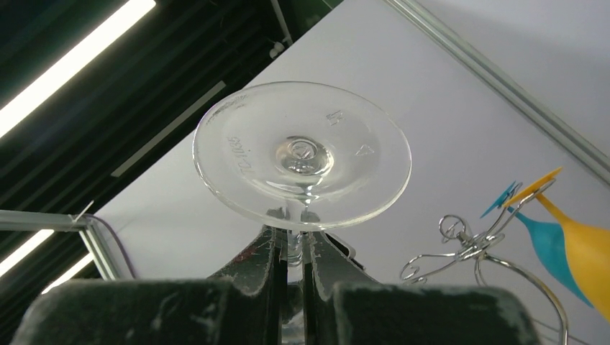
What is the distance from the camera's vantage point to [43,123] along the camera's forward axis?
182.7 cm

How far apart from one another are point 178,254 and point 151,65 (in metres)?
1.650

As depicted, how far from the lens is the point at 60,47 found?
159.5 cm

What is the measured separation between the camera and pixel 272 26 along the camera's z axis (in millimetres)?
2223

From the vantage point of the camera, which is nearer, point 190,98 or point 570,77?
point 570,77

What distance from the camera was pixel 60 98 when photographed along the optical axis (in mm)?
1786

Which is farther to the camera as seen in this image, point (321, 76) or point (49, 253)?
point (49, 253)

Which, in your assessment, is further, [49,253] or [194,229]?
[49,253]

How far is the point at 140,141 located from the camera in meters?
2.411

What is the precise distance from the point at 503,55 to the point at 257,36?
6.797 feet

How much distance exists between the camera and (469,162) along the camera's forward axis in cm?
68.3

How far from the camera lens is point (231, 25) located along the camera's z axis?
7.093 feet

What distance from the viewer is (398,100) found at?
0.740 m

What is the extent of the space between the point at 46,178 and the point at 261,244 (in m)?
2.652

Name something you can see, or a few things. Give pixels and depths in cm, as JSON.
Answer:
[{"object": "rack", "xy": [467, 244], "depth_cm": 40.7}]

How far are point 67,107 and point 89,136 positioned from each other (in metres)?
0.278

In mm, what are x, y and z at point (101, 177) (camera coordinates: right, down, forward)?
(-1595, 26, 2417)

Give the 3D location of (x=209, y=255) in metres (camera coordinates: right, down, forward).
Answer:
(-0.236, 0.200, 0.767)
